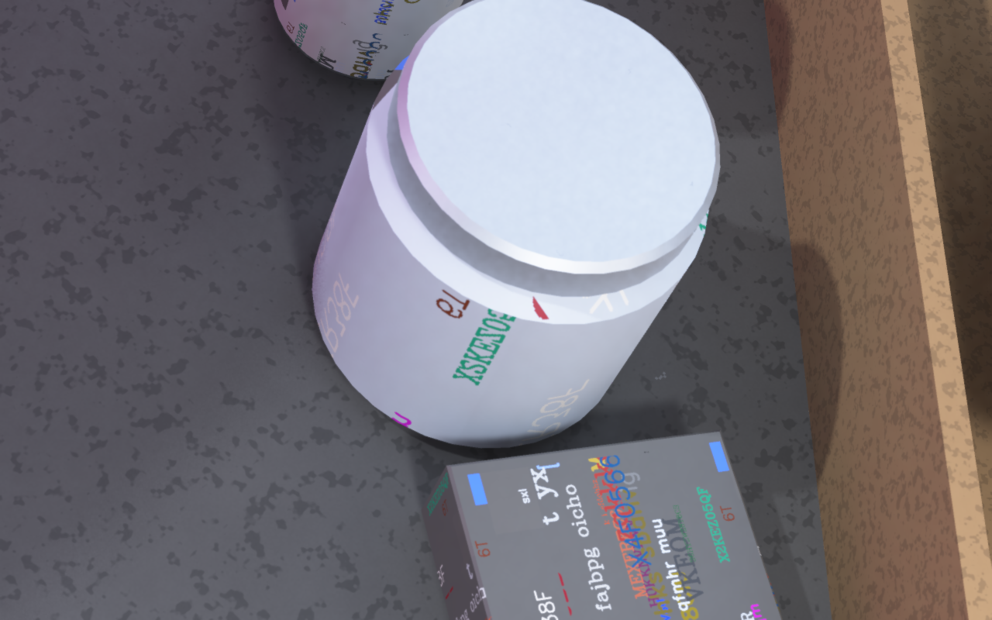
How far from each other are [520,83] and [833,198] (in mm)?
128

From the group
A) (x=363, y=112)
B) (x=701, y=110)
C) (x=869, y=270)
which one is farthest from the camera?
(x=363, y=112)

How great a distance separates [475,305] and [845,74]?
0.514 ft

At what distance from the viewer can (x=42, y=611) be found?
21.61 inches

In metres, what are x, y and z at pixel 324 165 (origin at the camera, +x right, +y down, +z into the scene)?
(-0.048, -0.040, 0.634)

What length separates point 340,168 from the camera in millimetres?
635

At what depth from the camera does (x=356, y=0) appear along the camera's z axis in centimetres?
61.7

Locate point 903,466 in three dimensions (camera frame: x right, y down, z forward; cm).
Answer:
(10.3, 3.9, 57.2)

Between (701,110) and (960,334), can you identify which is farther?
(960,334)

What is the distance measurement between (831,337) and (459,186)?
0.479ft

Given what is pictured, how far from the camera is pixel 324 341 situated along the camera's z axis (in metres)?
0.599

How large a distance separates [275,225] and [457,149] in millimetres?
103

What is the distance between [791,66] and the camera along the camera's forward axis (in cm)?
67.8

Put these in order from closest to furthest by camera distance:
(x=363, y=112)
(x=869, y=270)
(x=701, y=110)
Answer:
(x=701, y=110) < (x=869, y=270) < (x=363, y=112)

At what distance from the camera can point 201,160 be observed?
62.4cm

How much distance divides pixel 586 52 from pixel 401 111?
5.2cm

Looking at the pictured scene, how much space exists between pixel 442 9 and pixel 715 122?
0.099 meters

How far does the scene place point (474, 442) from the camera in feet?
1.947

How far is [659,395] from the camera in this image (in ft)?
2.053

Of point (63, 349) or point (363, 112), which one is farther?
point (363, 112)

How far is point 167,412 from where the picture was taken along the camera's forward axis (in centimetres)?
58.4

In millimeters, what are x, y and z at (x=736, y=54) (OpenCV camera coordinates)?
(74, -78, 694)

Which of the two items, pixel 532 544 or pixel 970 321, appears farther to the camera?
pixel 970 321
